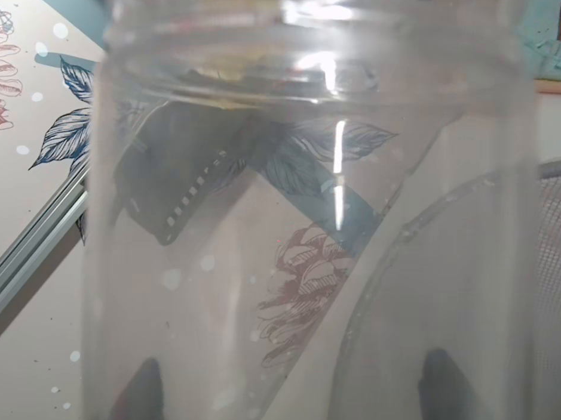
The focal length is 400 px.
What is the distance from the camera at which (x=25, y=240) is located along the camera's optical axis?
48.5 centimetres

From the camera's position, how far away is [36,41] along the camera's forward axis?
1.547 feet

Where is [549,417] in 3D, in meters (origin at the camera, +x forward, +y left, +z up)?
(0.355, -0.219, -0.155)

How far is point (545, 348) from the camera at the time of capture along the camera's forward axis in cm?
31.9

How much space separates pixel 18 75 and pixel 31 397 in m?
0.388

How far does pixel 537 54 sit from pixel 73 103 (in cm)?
69.6

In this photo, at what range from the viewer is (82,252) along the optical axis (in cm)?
55.0

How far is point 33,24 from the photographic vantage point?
1.528 feet

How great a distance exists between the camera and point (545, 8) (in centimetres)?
66.3

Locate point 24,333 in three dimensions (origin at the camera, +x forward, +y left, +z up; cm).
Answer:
(54.2, 32.6, -14.3)

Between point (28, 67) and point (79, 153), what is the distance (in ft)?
0.373

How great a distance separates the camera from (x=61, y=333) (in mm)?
562

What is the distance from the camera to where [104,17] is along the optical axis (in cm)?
49.4

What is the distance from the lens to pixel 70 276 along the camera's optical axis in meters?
0.550

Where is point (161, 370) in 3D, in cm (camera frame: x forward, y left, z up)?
(21.5, 5.9, -7.3)
